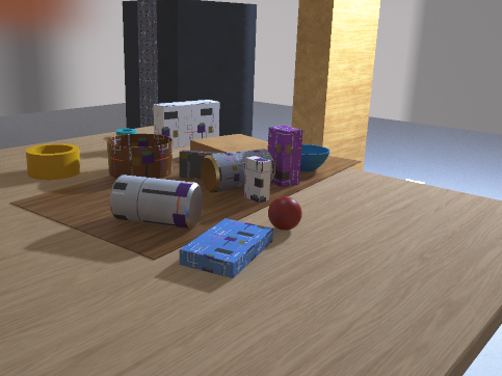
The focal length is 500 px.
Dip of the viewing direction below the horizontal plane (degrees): 17 deg
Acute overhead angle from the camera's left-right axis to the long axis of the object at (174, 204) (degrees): 13 deg
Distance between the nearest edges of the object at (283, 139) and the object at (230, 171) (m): 0.012 metres
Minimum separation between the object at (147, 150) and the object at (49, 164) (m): 0.056 metres
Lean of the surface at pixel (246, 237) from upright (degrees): 90 deg
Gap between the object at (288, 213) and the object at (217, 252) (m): 0.028 metres
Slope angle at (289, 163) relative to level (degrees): 90 deg
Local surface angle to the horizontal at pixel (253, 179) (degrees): 90 deg
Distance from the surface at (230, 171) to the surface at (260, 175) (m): 0.062 metres
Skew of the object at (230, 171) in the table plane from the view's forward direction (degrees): 57 deg
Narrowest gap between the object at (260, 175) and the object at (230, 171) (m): 0.015 metres
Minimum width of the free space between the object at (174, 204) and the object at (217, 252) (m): 0.036 metres
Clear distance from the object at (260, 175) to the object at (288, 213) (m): 0.086 metres
